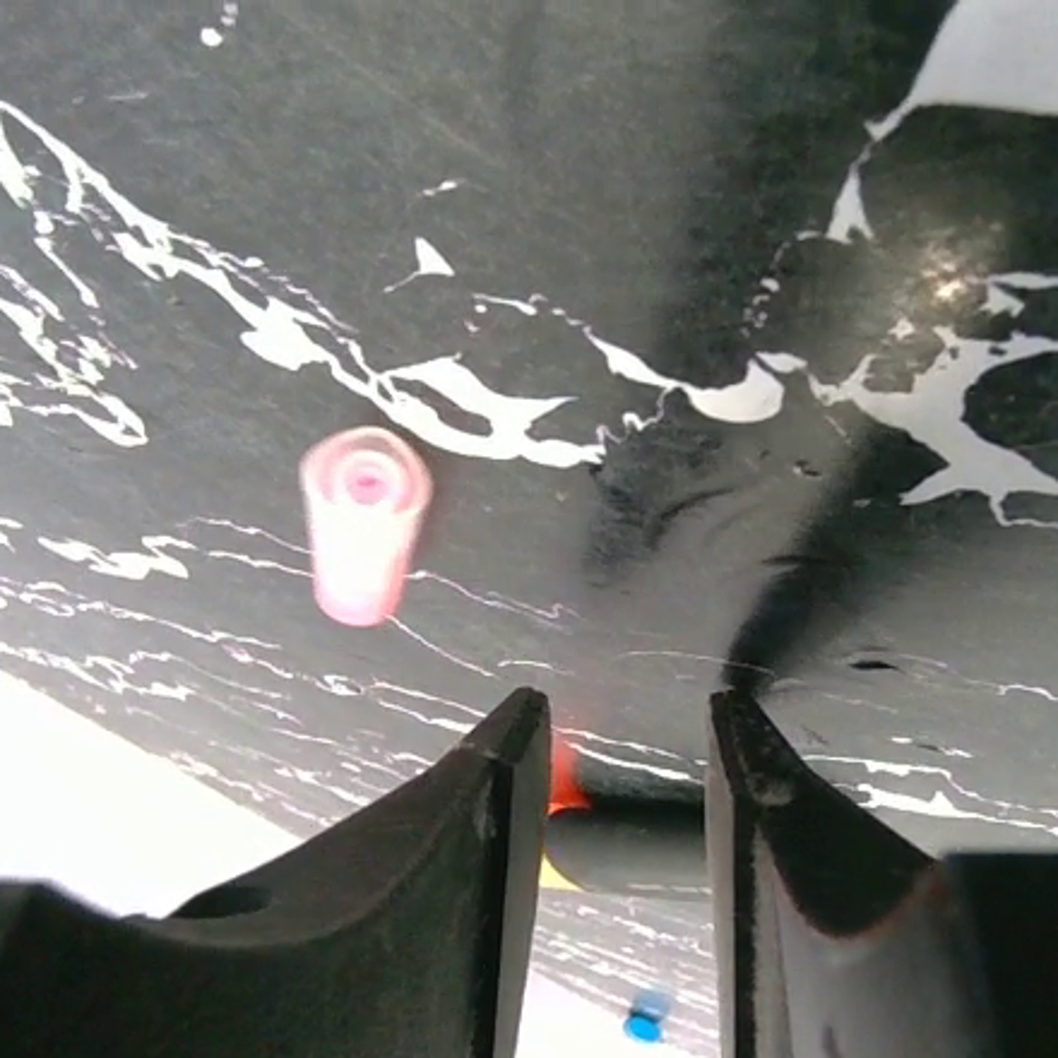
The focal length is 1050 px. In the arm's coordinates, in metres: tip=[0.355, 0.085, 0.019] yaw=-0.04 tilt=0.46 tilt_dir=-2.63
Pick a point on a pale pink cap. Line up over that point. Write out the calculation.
Pale pink cap: pixel (361, 470)
Spot straight below the gripper: (645, 665)
Offset right in the image ≈ -0.035 m
Offset up in the image ≈ 0.034 m
Image right, in the arm's axes = (cos(yaw), sin(yaw)) = (cos(-0.04), sin(-0.04)) = (0.999, -0.040)
Image up, in the arm's axes = (-sin(yaw), cos(yaw)) = (0.040, 0.999)
Move = offset right × image right + offset up × image up = -0.035 × (0.999, -0.040) + 0.034 × (0.040, 0.999) = (-0.034, 0.035) m
Target = tip + move = (0.355, 0.085) + (-0.034, 0.035) = (0.321, 0.120) m
Distance to move = √((-0.034)² + 0.035²) = 0.049 m
Lined up before moving (within 0.02 m)? 0.049 ≥ 0.02, so no
